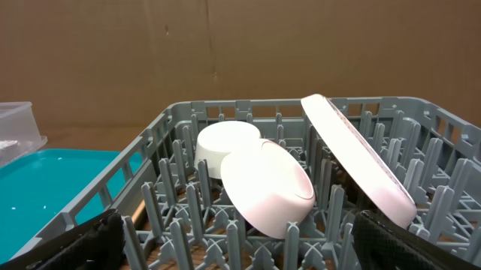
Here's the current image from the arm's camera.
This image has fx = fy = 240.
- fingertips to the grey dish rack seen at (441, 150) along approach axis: 0.276 metres.
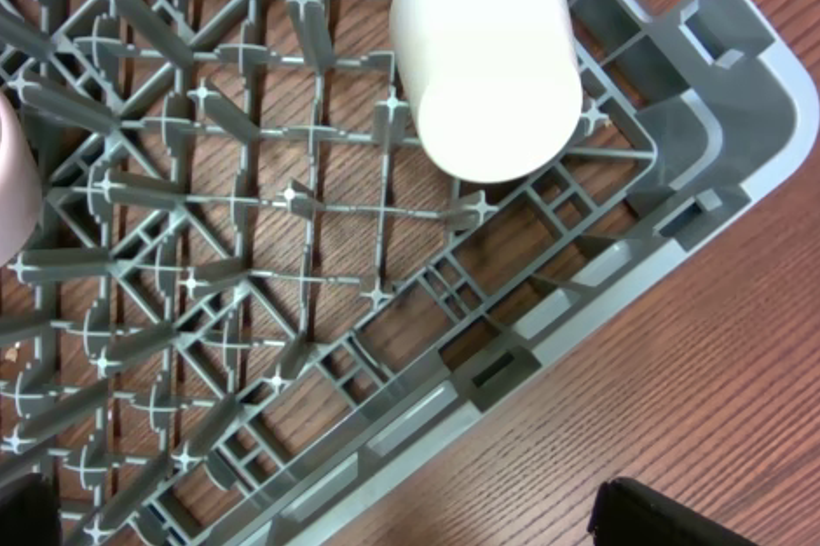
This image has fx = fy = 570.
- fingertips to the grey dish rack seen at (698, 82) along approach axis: 0.175 metres.
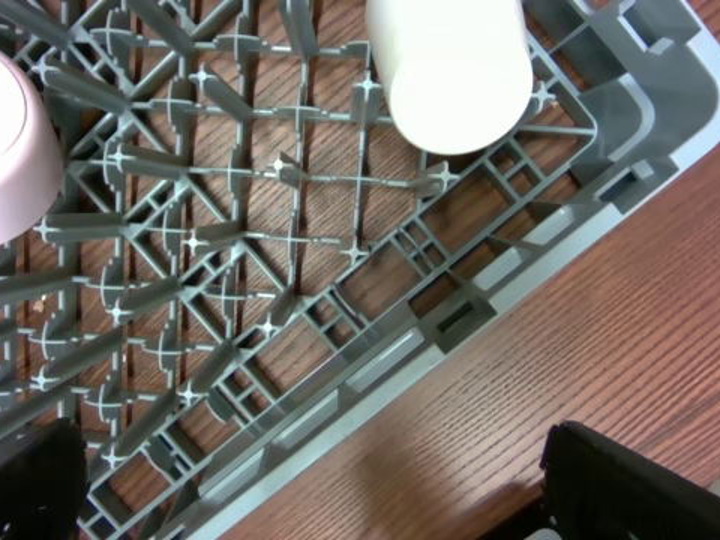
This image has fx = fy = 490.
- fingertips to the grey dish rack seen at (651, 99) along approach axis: 0.173 metres.
